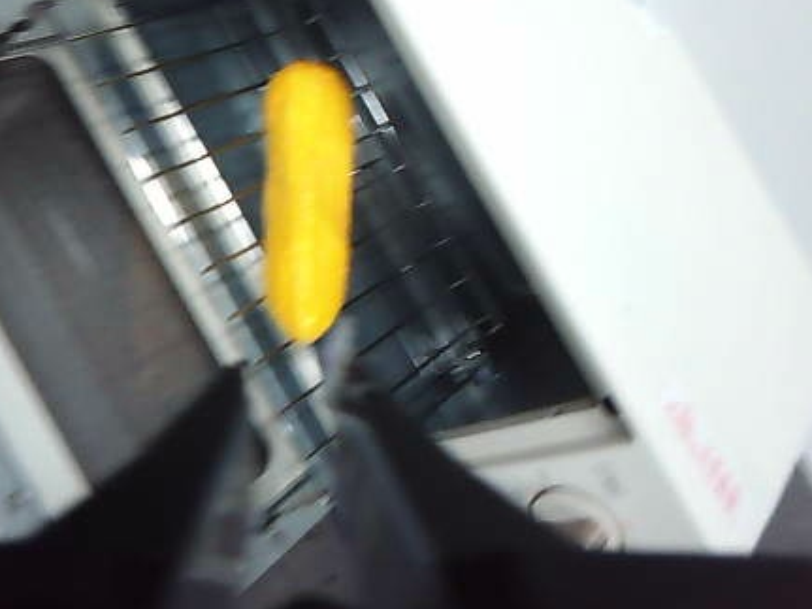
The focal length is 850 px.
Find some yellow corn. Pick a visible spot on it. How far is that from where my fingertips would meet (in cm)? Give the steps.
Where the fingertips would meet: at (298, 381), depth: about 13.4 cm
Yellow corn: at (308, 102), depth: about 37.9 cm
Ahead = object depth - fingertip depth = 37.9 - 13.4 = 24.5 cm
Right of the fingertips: about 0.4 cm
Down from the fingertips: about -7.7 cm
Distance = sqrt(ahead^2 + right^2 + down^2) = sqrt(24.5^2 + 0.4^2 + (-7.7)^2) = 25.7 cm
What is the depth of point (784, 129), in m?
0.66
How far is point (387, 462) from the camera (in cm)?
9.5
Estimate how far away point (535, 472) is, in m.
0.34
